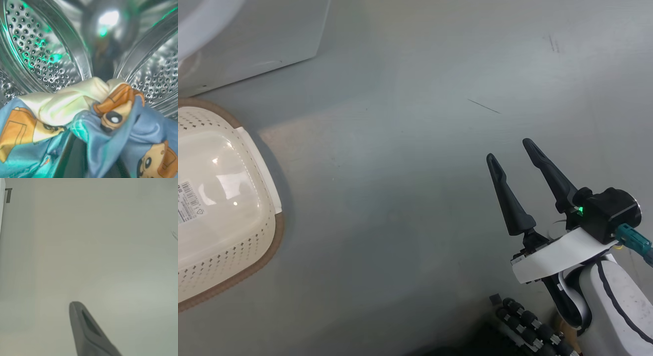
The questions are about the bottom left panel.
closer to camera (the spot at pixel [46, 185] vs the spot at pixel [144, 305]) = the spot at pixel [144, 305]
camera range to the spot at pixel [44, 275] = 0.52 meters
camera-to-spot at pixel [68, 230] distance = 0.64 meters
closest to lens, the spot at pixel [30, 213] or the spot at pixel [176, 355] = the spot at pixel [176, 355]
